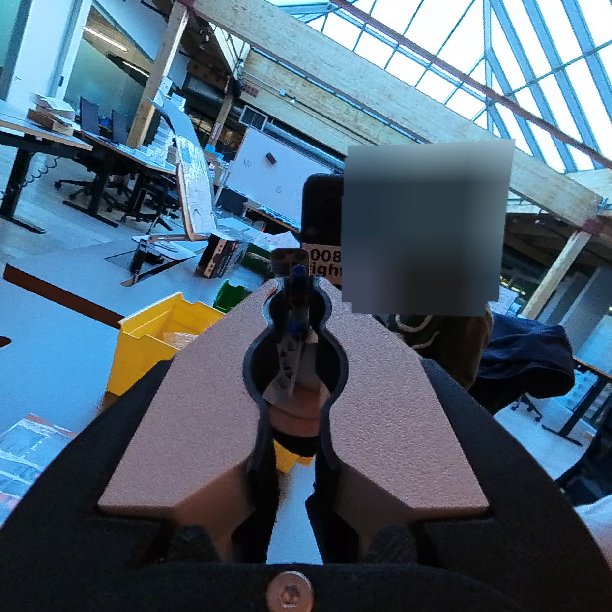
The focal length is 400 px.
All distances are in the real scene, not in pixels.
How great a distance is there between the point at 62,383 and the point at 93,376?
47 mm

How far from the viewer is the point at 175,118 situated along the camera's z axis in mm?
1285

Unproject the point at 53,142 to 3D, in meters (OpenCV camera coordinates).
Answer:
(-1.665, -1.058, 2.633)

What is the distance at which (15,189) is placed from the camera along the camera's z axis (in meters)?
2.757

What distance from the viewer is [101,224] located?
13.590 ft

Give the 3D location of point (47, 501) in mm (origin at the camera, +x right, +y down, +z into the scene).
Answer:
(-43, 33, 64)

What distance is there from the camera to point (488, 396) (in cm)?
124.5

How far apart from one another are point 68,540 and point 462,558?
0.059 meters

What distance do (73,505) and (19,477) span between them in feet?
1.223

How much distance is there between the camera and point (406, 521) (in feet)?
0.203

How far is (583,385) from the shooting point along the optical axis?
4.946m

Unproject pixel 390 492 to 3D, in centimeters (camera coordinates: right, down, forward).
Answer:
(1.4, 3.2, 6.5)

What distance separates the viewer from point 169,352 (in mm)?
483

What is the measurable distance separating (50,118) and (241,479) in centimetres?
326.9

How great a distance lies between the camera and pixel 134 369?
494mm

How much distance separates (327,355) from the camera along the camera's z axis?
102 mm
